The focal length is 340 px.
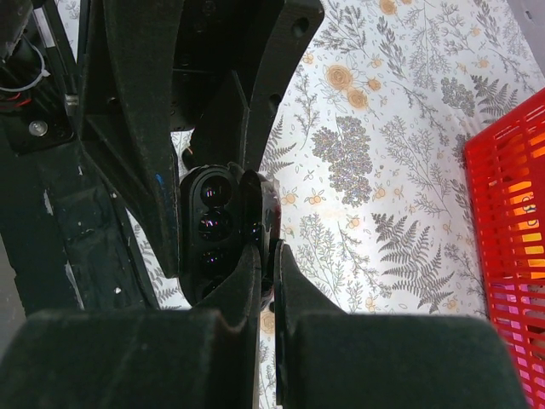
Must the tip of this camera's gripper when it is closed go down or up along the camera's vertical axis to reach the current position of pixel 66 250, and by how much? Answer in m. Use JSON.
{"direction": "down", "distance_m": 0.030}

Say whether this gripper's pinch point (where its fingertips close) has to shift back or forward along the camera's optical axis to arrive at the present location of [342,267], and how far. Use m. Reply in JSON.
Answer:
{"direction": "forward", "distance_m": 0.290}

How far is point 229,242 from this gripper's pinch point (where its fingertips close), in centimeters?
1.8

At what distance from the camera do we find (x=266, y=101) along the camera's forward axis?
144 millimetres

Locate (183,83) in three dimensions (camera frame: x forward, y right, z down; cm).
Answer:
(14.5, -3.9, -5.4)

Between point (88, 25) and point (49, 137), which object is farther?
point (49, 137)

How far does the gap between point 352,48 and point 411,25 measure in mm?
120

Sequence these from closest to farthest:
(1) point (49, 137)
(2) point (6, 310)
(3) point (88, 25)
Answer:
(3) point (88, 25) < (2) point (6, 310) < (1) point (49, 137)

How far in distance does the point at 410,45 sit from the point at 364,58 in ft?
0.290

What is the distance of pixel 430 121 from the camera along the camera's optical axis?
0.506 metres

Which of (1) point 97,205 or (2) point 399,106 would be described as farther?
(2) point 399,106

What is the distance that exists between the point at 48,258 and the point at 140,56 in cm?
35.9

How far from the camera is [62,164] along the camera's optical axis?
397 millimetres

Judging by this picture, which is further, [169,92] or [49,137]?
[49,137]

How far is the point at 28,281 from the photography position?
36.7 centimetres

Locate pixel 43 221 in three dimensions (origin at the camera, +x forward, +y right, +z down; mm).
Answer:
(380, -263, 16)

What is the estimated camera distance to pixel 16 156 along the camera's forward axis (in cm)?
38.6

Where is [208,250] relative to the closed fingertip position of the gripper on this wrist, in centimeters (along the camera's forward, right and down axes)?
(-0.2, -2.7, -0.1)

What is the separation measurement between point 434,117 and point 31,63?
53.8 centimetres

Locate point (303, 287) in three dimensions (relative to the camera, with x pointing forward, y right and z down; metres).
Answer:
(0.093, 0.009, 0.022)

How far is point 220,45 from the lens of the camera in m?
0.134

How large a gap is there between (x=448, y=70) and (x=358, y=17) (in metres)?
0.166

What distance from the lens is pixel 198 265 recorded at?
0.477 feet

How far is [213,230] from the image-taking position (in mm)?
147

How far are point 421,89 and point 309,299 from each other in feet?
1.716

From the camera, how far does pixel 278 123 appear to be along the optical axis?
457 millimetres

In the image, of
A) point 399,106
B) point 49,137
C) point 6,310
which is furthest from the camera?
point 399,106
